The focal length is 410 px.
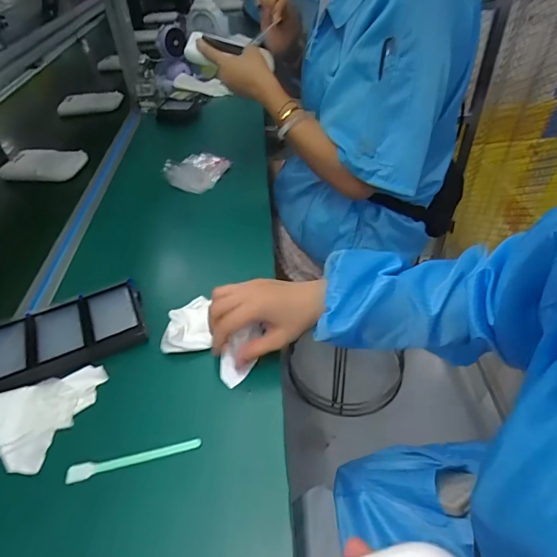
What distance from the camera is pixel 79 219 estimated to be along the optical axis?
1.11 metres

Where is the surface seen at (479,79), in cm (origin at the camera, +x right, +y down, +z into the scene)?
(56.2, -55.9, 112.9)

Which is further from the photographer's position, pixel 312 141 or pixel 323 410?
pixel 323 410

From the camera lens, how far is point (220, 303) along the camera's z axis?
1.427 feet

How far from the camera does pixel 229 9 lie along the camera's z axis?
1874 millimetres

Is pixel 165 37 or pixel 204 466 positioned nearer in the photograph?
pixel 204 466

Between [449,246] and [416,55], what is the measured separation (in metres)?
0.92

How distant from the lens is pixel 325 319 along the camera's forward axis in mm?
418

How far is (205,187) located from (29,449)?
18.88 inches

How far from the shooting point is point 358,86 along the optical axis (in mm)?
548

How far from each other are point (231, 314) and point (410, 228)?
502mm

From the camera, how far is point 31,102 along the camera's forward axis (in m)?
1.49

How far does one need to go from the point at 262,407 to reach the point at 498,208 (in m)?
1.15

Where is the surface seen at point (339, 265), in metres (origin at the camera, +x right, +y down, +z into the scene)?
(0.063, -0.014, 0.426)

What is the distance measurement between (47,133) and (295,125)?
1.43 meters

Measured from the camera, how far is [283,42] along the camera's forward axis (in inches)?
28.86

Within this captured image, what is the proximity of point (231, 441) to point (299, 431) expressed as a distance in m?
0.77

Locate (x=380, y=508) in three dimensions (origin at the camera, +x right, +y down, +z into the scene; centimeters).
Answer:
(10.8, 24.2, 44.9)

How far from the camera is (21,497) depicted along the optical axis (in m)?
0.38

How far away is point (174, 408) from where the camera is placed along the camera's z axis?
1.507 feet

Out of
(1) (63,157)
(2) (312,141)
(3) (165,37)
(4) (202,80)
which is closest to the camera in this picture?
(2) (312,141)

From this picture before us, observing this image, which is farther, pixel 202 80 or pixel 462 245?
pixel 462 245

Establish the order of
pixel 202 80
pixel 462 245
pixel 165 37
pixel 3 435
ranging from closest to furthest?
pixel 3 435 → pixel 165 37 → pixel 202 80 → pixel 462 245
